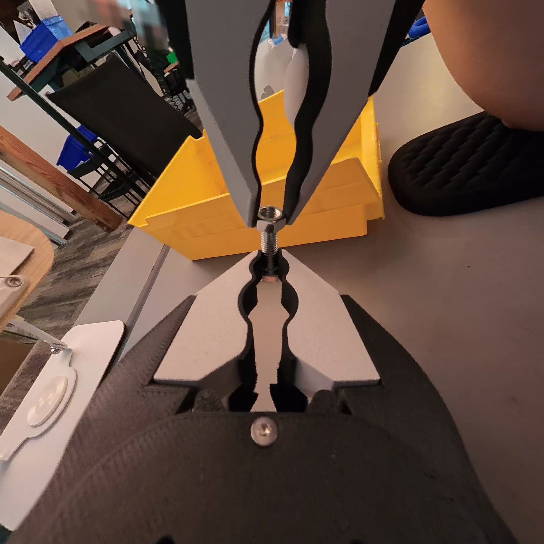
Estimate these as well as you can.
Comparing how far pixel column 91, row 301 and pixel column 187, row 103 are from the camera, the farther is pixel column 187, row 103.
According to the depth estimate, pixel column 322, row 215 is 23 cm from the camera.
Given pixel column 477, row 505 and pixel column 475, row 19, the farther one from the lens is pixel column 475, row 19.
